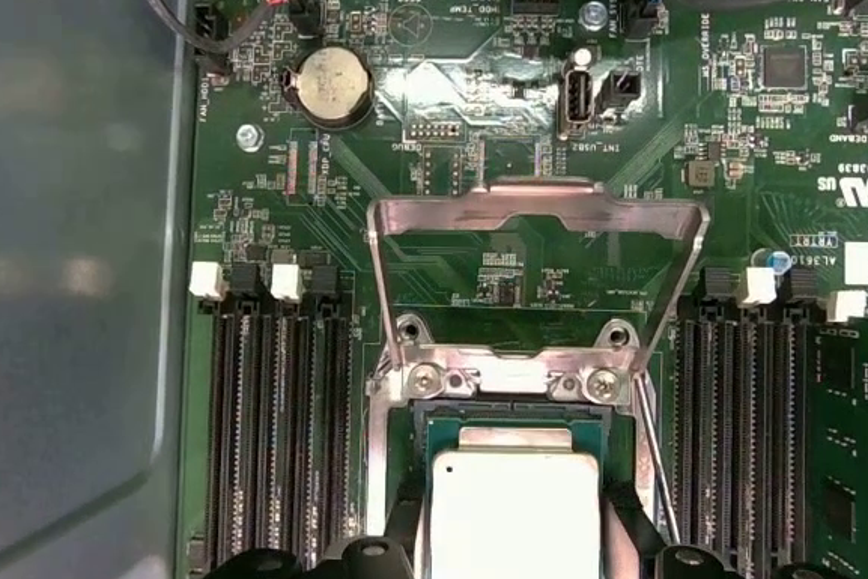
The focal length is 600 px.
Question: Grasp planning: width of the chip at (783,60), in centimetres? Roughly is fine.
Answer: The breadth of the chip at (783,60) is about 1 cm.

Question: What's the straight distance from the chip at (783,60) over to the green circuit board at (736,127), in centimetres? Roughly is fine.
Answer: The real-world distance between the chip at (783,60) and the green circuit board at (736,127) is approximately 2 cm.

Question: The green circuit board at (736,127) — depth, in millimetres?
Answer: The distance between the lens and the green circuit board at (736,127) is 160 mm.

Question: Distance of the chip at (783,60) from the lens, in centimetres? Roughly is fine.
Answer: From where the picture was taken, the chip at (783,60) is about 16 cm away.

